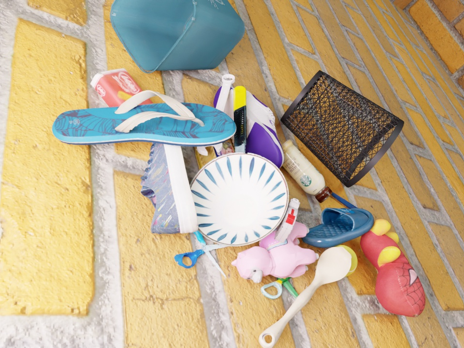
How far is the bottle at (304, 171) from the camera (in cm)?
103.6
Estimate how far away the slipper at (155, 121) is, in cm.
72.8
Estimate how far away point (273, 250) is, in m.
0.76
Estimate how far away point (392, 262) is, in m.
0.93
